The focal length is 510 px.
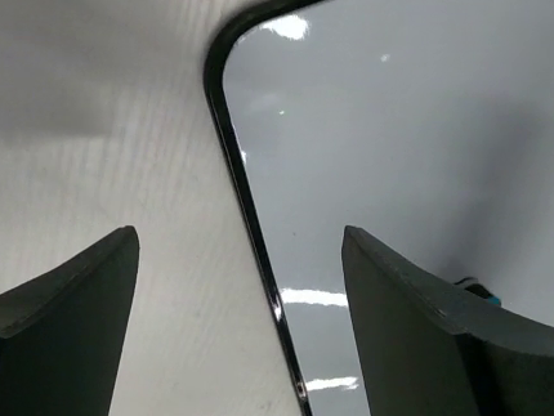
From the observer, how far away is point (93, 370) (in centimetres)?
10.7

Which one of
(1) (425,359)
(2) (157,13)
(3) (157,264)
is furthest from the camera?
(3) (157,264)

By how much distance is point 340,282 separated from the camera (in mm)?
261

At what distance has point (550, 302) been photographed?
0.355 metres

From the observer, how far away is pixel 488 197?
0.269 metres

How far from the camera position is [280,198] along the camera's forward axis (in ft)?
0.706

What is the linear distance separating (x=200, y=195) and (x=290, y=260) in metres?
0.061

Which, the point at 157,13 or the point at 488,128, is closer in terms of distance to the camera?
the point at 157,13

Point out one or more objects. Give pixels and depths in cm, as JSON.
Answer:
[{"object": "whiteboard", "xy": [447, 117], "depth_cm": 22.7}]

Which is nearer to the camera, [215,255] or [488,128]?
[215,255]

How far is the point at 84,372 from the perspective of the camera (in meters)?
0.101

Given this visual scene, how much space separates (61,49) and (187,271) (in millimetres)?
106

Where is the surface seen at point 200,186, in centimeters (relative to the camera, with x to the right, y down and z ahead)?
(-3.0, -0.9, 19.6)

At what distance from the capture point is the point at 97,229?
0.621 ft

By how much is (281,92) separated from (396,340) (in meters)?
0.112

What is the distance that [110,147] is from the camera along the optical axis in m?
0.173

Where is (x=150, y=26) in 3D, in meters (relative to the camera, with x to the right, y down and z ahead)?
(-0.040, -0.058, 0.156)
